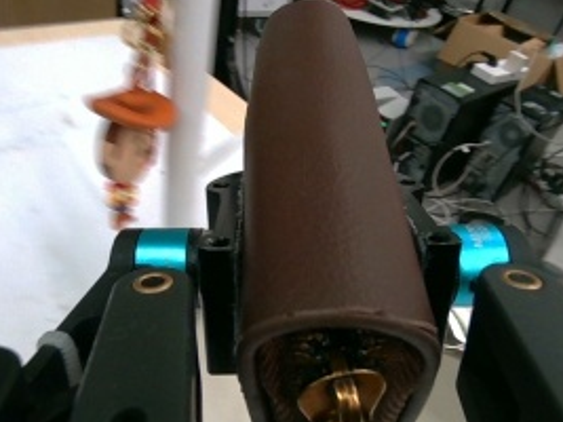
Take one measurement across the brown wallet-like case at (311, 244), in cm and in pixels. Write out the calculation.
True span ≈ 3.1 cm
Edge pixels: (241, 244), (412, 244)
Span in pixels = 412 − 241 = 171 px
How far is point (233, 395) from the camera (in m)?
0.23
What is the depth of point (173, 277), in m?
0.08
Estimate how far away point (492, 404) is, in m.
0.07
